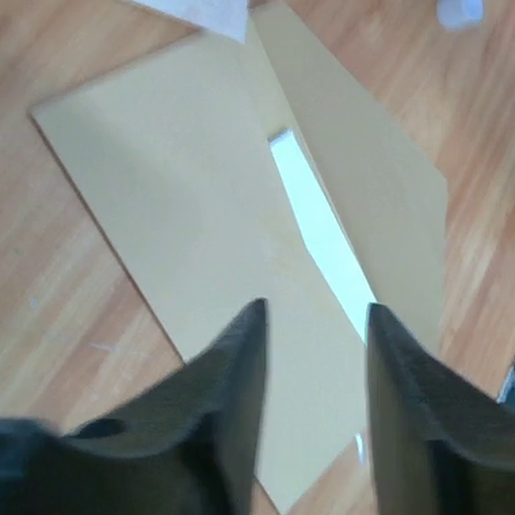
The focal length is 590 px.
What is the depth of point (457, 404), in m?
0.09
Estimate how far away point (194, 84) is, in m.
0.26
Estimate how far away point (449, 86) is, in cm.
36.9
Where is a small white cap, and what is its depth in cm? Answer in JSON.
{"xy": [458, 4], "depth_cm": 34.8}
